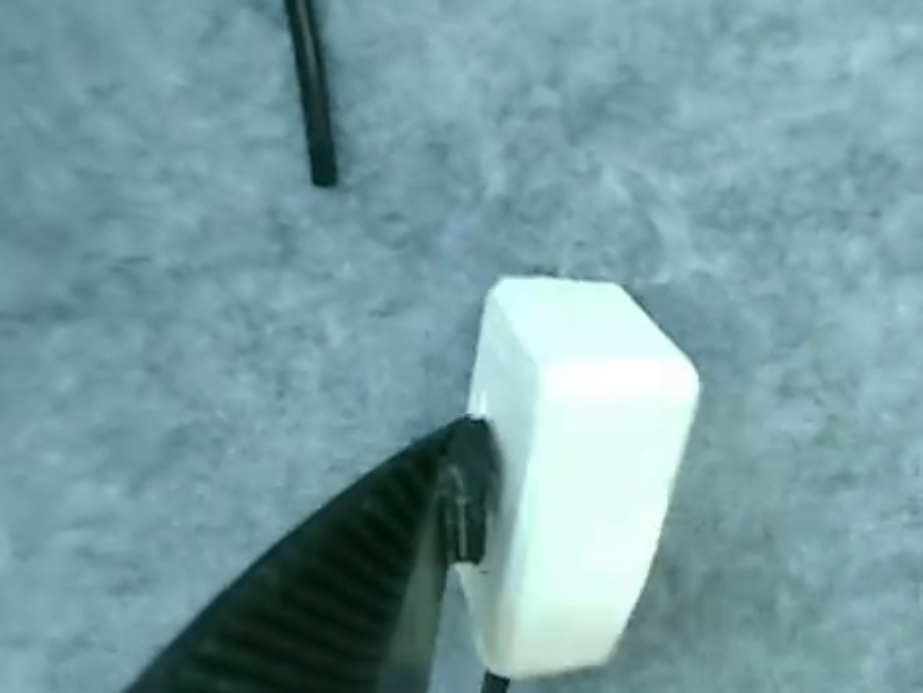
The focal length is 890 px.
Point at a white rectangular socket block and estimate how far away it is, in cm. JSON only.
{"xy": [587, 396], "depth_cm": 10.2}
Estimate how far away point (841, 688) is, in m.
0.169
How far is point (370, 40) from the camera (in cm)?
10.8
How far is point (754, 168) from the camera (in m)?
0.120
